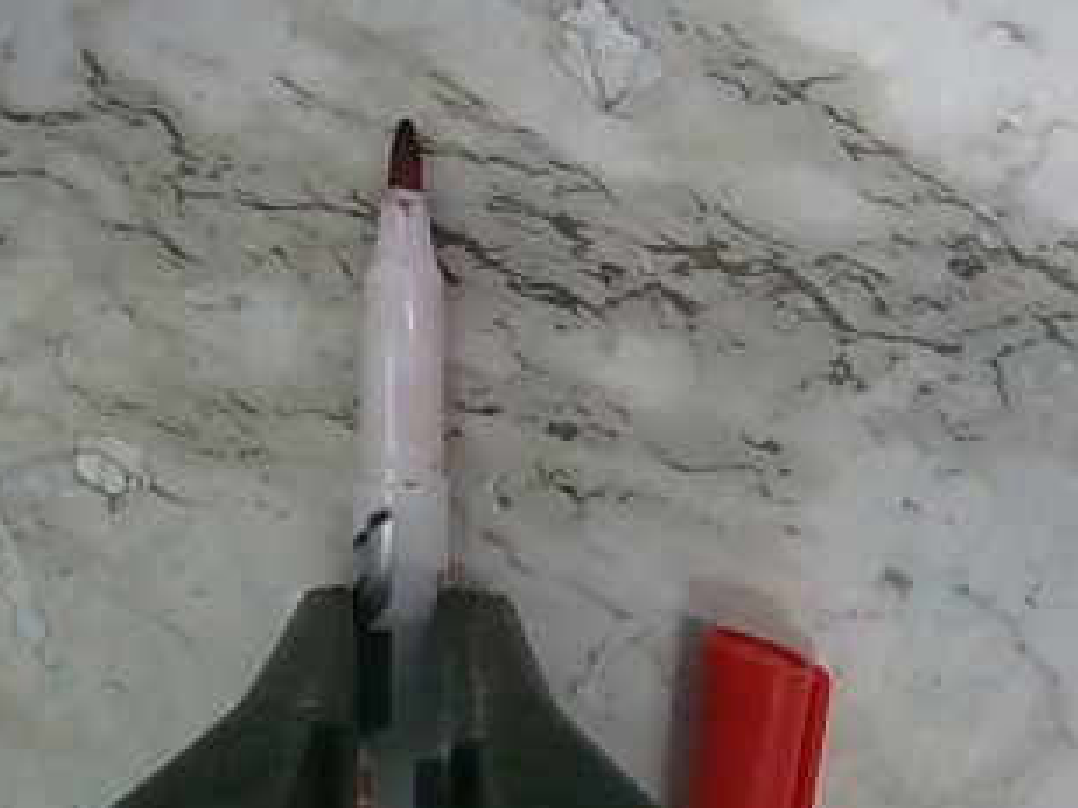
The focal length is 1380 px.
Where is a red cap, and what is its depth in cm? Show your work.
Position in the image: (757, 750)
Endpoints: (696, 743), (821, 758)
Apparent size = √((821 - 696)² + (758 - 743)²) = 126 px
True size ≈ 1.3 cm
Distance from the camera = focal length · true size / apparent size = 1380 · 1.3 / 126 = 14.2 cm
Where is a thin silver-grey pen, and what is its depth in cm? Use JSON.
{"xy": [400, 355], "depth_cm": 14.1}
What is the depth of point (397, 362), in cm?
14.2
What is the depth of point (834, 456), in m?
0.146
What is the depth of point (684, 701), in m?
0.153
